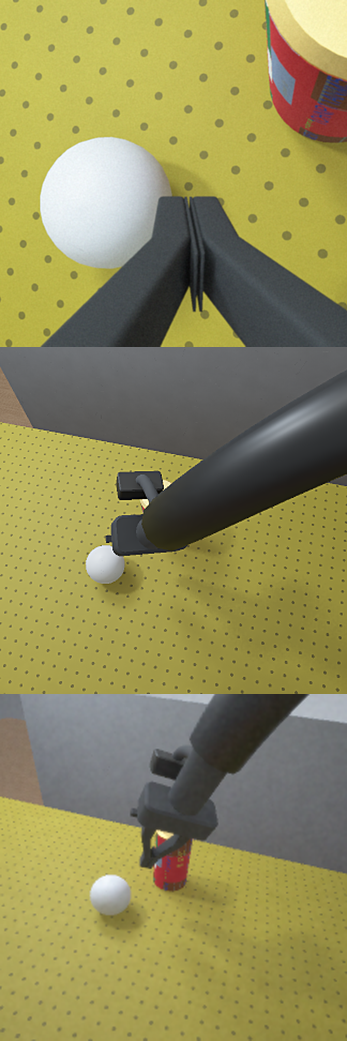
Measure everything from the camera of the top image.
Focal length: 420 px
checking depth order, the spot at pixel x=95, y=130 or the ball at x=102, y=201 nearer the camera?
the ball at x=102, y=201

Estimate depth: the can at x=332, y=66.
4.3 in

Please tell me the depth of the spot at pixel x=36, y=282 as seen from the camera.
10.1 in

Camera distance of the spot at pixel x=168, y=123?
9.6 in

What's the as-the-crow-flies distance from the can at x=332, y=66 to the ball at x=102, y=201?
4.3 in

